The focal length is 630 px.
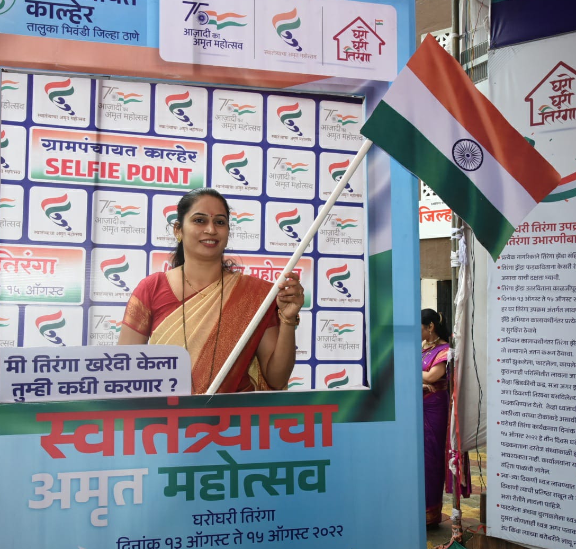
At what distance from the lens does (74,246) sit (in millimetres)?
2459

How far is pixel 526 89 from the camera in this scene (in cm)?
394

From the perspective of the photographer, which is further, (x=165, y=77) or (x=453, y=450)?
(x=453, y=450)

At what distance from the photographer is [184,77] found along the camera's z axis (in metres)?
2.58

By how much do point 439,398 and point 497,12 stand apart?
2775 mm

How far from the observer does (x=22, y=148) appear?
243 cm

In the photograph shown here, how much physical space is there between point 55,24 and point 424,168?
5.13ft

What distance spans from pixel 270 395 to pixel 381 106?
126 cm

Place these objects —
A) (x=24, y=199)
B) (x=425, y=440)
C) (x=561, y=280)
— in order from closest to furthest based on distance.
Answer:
(x=24, y=199) < (x=561, y=280) < (x=425, y=440)

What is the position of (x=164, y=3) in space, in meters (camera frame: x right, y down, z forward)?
(-0.50, -1.10, 2.55)

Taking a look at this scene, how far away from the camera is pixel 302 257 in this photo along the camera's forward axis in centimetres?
269

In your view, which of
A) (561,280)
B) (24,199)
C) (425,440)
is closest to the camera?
(24,199)

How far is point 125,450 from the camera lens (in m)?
2.49

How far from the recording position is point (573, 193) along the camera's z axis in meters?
3.71

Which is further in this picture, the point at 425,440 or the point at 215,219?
the point at 425,440

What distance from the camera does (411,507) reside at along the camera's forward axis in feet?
9.11

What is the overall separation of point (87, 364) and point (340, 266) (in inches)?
44.0

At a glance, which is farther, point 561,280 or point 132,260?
point 561,280

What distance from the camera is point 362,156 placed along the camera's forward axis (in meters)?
2.55

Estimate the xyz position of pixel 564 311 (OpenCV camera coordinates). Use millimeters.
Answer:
(1639, 218, 3727)

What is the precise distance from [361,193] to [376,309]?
51 centimetres

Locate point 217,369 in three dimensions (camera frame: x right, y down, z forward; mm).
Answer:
(-288, 388, 2579)

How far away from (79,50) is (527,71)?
278cm
